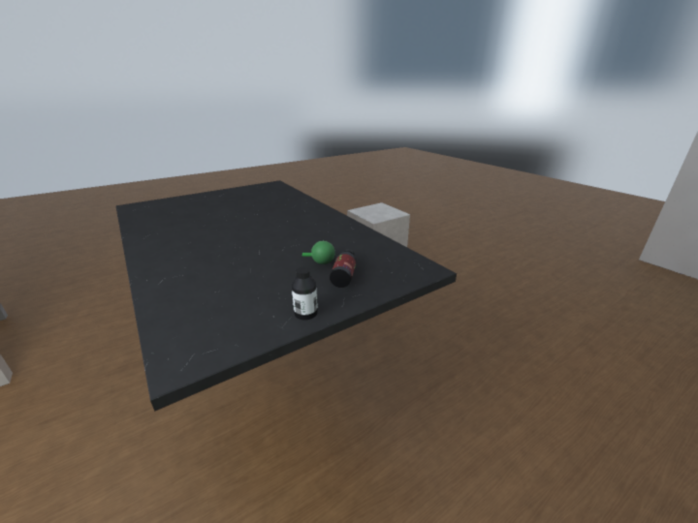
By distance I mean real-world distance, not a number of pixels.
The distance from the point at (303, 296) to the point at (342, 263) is 7.0 inches.
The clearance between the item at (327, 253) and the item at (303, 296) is 7.0 inches.
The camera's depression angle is 28 deg.
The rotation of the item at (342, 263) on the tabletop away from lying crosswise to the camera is 81 deg.
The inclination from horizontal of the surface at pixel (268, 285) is 0 deg.
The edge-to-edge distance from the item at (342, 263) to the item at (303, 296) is 3.7 inches.
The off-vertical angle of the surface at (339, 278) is 0 deg.
